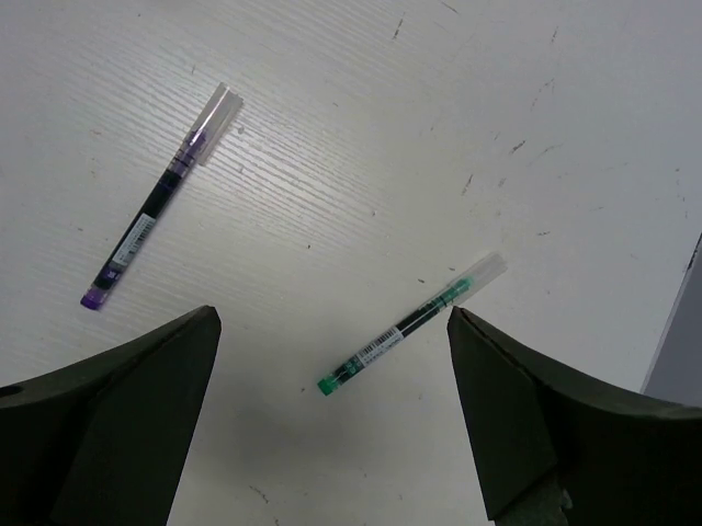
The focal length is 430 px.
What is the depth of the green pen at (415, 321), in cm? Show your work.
True size: about 14.4 cm
Opposite edges: (321, 392), (501, 258)
Size in the image = sqrt((501 - 321)^2 + (392 - 258)^2) = 224 px
Depth = focal length * true size / size in the image = 430 * 14.4 / 224 = 27.6 cm
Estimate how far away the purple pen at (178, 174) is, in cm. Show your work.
True size: about 14.1 cm
Opposite edges: (92, 309), (231, 92)
Size in the image = sqrt((231 - 92)^2 + (309 - 92)^2) = 258 px
Depth = focal length * true size / size in the image = 430 * 14.1 / 258 = 23.5 cm
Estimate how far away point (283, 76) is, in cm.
24.7
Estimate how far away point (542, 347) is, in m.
0.292
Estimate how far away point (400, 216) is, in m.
0.266
